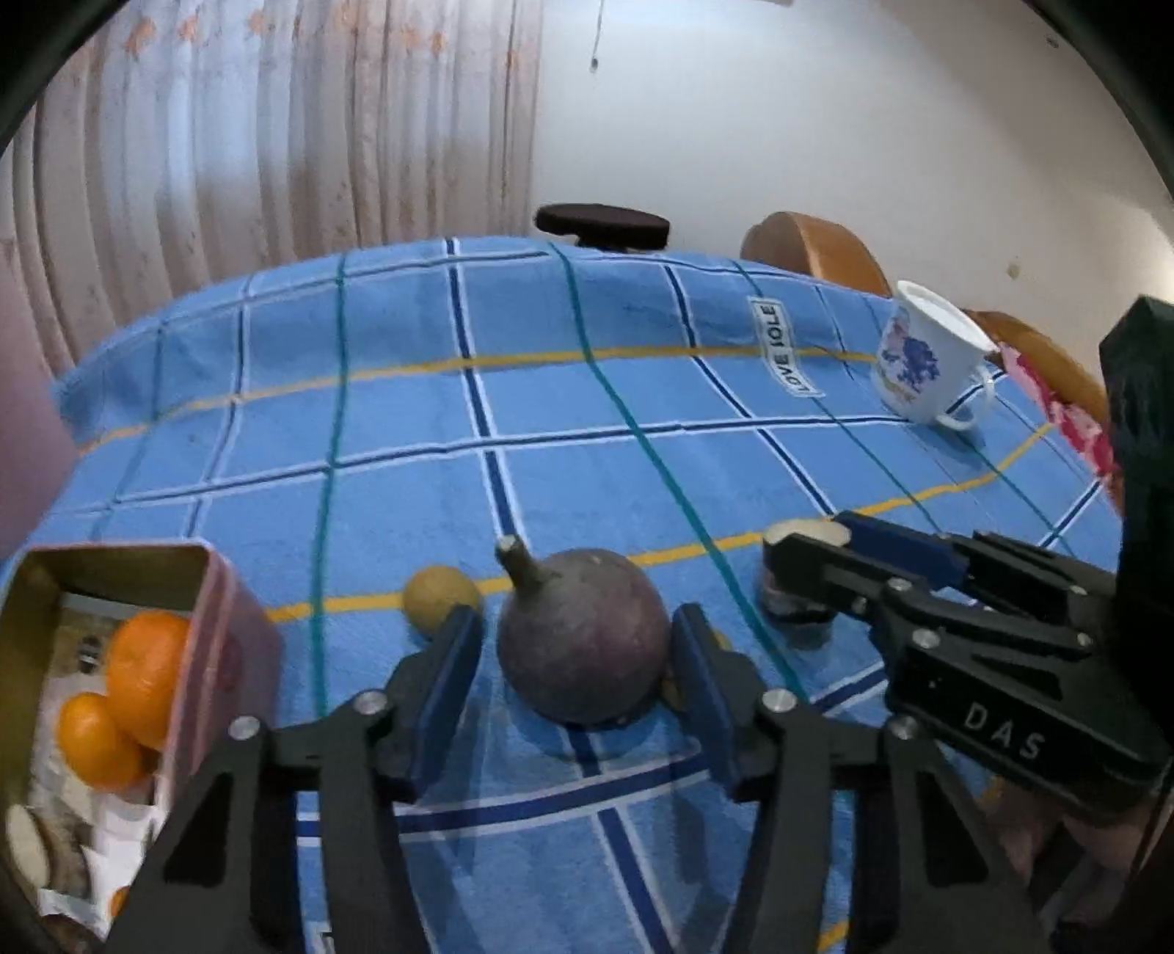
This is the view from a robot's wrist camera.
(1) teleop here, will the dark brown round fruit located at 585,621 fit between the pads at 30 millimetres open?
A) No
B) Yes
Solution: A
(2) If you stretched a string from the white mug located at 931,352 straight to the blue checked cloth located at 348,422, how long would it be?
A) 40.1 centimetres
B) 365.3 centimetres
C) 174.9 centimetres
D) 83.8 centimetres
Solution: A
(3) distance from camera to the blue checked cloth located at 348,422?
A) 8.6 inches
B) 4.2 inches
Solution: A
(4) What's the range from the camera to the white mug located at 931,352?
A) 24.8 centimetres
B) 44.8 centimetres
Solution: A
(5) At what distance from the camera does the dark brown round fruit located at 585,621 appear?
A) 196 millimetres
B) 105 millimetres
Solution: B
